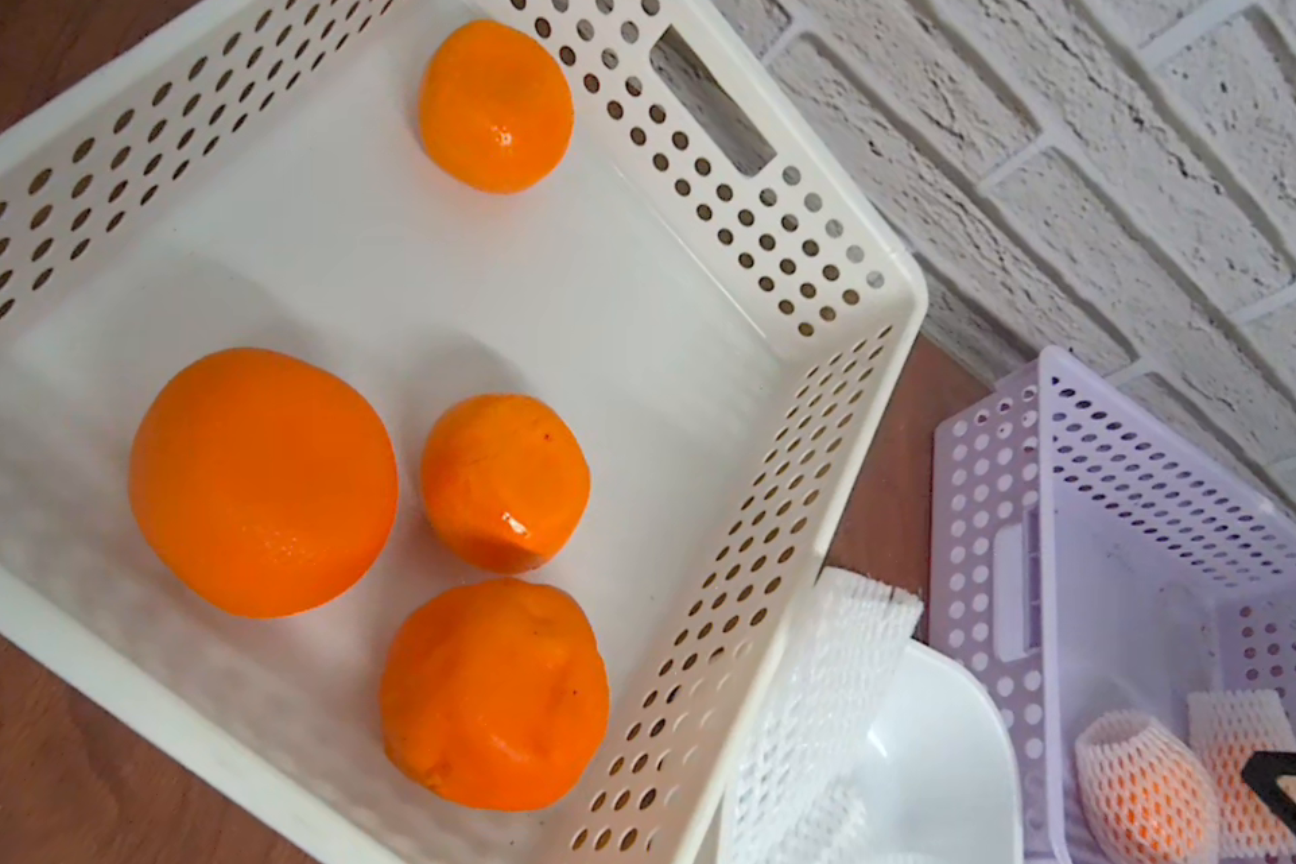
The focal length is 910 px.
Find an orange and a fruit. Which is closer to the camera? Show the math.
Orange: at (263, 448), depth: about 26.1 cm
Fruit: at (496, 100), depth: about 35.5 cm
Depths: 26.1 < 35.5
Closer to the camera: orange
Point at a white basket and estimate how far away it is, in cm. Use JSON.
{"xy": [218, 201], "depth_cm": 32.9}
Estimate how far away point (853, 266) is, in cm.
42.2
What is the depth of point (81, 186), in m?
0.257
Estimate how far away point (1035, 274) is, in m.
0.534
